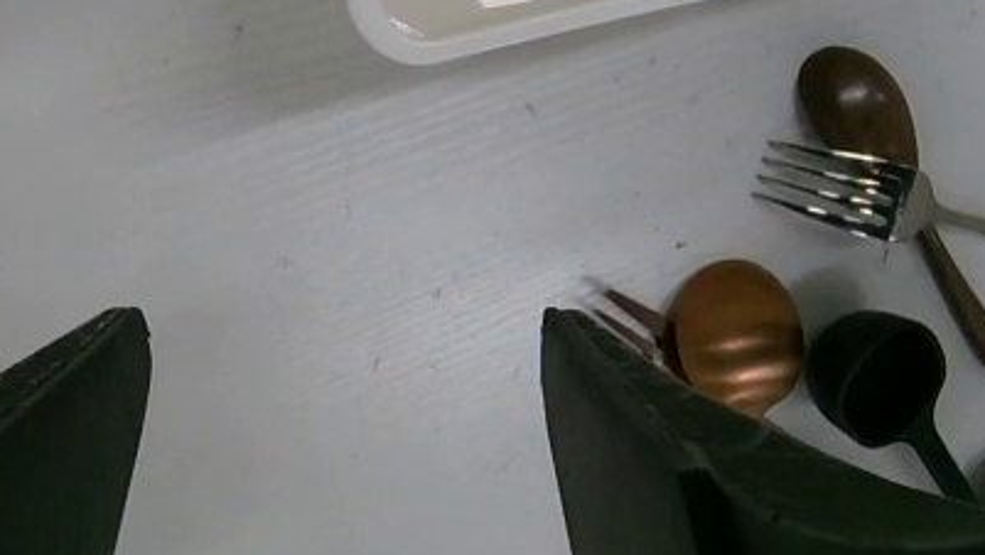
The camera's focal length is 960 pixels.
Does the silver fork @ 868,197 come before or after the image centre in a right-to-left scan?
=> Before
Reading the image line by line, starting at the top like a page of text, which of the silver fork @ 868,197 or the copper handle @ 976,322 comes later?
=> The copper handle
If the copper spoon @ 851,99 gets towed away from the middle of the image, which side goes first, left or right?
=> Right
With sorted(objs, key=lambda o: -o.x), would the copper spoon @ 851,99 appear before or after a detection at the image's centre column?
=> Before
Which way should the gripper move sideways to bump into the silver fork @ 868,197, right or left, from the camera's view?
=> Right
Measuring sideways from the copper handle @ 976,322, which edge of the frame, right or left, could a ruler reach only in the longest distance?
=> Left
